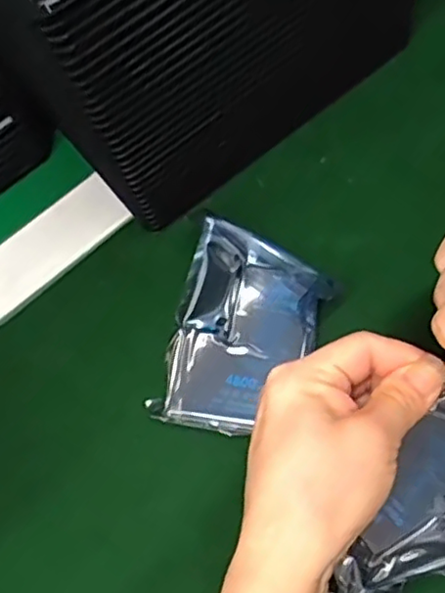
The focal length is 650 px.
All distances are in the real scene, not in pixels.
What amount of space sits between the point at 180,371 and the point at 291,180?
0.439 feet

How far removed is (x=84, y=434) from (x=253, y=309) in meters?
0.115

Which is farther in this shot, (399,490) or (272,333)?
(272,333)

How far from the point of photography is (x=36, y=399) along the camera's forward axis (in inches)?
14.43

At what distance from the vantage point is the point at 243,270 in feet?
1.205

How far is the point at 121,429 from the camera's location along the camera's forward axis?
353 mm

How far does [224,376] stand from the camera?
1.141 ft

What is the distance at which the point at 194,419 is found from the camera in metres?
0.340

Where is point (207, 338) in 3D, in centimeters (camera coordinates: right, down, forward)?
(-0.7, 2.4, 35.8)

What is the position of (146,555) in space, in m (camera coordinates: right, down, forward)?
(-0.039, 0.134, 0.328)

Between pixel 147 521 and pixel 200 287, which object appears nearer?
pixel 147 521

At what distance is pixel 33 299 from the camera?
391 millimetres

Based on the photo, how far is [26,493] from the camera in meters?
0.351

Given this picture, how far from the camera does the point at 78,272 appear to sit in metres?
0.395

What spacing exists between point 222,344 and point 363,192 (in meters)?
0.120

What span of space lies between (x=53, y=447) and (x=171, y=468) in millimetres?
68

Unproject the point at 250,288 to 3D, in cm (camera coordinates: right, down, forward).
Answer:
(1.7, -0.4, 36.2)

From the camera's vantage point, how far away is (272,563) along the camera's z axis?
0.769 ft

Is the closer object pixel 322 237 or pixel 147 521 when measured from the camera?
pixel 147 521

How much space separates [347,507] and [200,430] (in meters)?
0.118

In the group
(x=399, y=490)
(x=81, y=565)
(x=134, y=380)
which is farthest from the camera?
(x=134, y=380)

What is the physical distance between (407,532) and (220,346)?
137mm

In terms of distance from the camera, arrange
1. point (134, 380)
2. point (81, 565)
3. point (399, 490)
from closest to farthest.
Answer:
point (399, 490) < point (81, 565) < point (134, 380)
